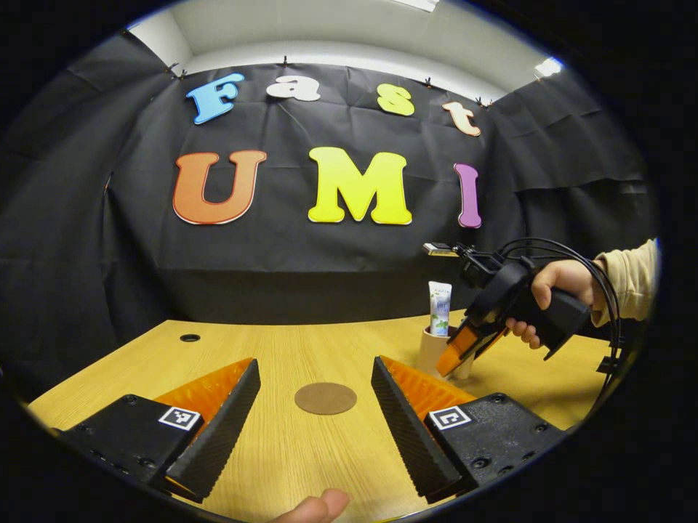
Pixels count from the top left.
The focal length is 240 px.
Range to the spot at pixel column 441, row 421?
6.5 centimeters or so.
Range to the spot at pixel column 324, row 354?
49.4 centimeters or so.
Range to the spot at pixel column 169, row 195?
52.7 centimeters or so.
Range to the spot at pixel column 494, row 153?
97.4 centimeters or so.
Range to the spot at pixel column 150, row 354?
34.4 centimeters or so.
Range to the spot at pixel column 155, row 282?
50.8 centimeters or so.
